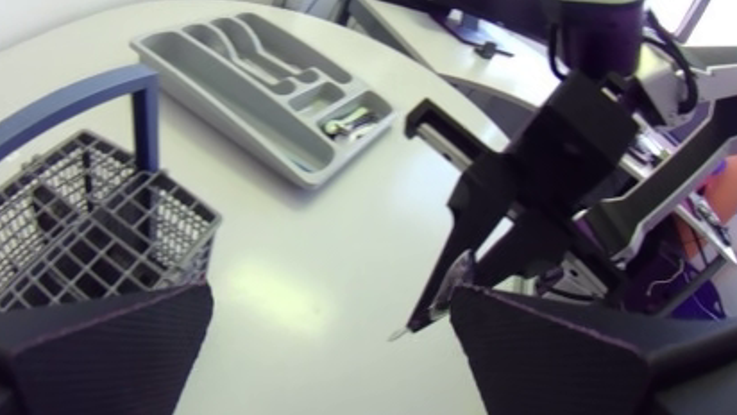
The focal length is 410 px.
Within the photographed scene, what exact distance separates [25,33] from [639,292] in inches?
84.53

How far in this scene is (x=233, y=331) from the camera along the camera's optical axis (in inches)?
13.15

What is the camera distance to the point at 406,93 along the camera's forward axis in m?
0.81

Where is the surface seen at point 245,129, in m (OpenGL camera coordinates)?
(-0.145, 0.092, -0.460)

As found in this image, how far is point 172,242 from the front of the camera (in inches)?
10.26

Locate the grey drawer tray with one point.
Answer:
(263, 84)

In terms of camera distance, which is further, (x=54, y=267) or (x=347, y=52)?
(x=347, y=52)

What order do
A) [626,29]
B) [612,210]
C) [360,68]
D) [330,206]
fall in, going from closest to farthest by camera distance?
1. [626,29]
2. [612,210]
3. [330,206]
4. [360,68]

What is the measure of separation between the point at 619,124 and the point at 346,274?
33.0 centimetres

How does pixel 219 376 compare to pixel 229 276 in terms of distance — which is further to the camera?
pixel 229 276

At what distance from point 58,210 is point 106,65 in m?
0.42

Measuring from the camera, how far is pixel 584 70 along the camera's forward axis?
19.4cm

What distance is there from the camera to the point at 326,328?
37.6 centimetres

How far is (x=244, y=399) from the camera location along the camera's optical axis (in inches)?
11.63

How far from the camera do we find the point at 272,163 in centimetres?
48.4

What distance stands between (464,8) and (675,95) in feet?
3.87

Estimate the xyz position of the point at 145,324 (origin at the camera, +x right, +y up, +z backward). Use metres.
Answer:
(-0.043, -0.024, -0.069)

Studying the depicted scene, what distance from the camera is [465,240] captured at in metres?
0.20
